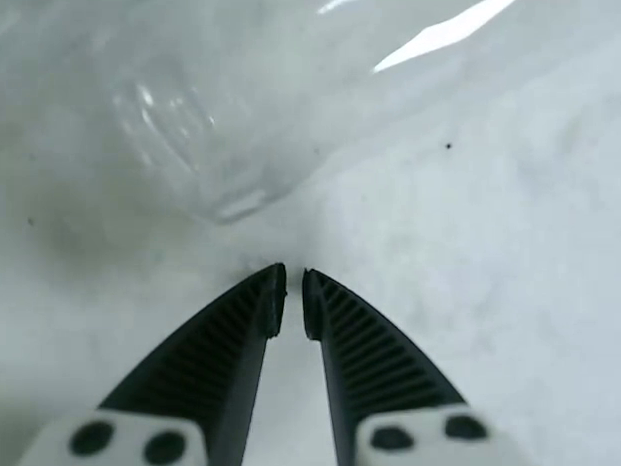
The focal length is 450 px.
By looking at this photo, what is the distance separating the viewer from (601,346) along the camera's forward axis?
0.150 m

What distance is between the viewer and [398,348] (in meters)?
0.101

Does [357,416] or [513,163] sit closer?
[357,416]

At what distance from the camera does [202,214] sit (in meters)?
0.134

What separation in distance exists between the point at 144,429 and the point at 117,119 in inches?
3.28

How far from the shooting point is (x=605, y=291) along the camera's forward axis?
0.468 feet

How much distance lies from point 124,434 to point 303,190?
0.078 meters

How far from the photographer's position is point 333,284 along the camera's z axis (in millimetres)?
124

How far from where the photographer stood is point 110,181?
0.131 m

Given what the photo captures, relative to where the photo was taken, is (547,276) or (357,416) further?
(547,276)

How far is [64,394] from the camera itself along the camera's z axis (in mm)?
160

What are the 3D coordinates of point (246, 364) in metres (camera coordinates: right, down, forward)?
(-0.015, 0.030, 0.103)

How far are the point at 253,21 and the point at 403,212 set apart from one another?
0.066 metres

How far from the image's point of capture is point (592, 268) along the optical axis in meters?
0.138

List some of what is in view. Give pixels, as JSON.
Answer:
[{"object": "clear bottle", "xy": [221, 113]}]

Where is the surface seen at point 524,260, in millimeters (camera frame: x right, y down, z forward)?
(66, 8, 139)

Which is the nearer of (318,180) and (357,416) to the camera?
(357,416)

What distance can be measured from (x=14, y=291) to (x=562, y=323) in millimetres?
176
